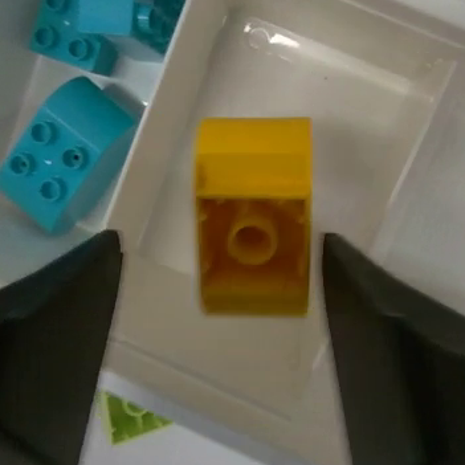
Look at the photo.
Placing cropped thumbnails of the light green lego at x=126, y=421 and the orange-yellow lego at x=252, y=172 side by side in their original left-to-right order, which would be at the right end, the light green lego at x=126, y=421 or the orange-yellow lego at x=252, y=172?
Options: the light green lego | the orange-yellow lego

the orange-yellow lego

A laser rangefinder at the camera fires one pulse that strikes both the light green lego at x=126, y=421 and the orange-yellow lego at x=252, y=172. Does the reflection off the light green lego at x=126, y=421 come back earlier?
Options: no | yes

no

A rope from the camera is just long enough to reach the orange-yellow lego at x=252, y=172. Would it reach the light green lego at x=126, y=421 too?
Options: yes | no

no

A tray lid slides in from the camera's right side. Which is hidden first: the light green lego at x=126, y=421 or the orange-yellow lego at x=252, y=172?
Options: the light green lego | the orange-yellow lego

the orange-yellow lego

If this photo were rotated 180 degrees, which would then sit nearer the top edge, the orange-yellow lego at x=252, y=172 or the light green lego at x=126, y=421?
Options: the light green lego | the orange-yellow lego

the light green lego

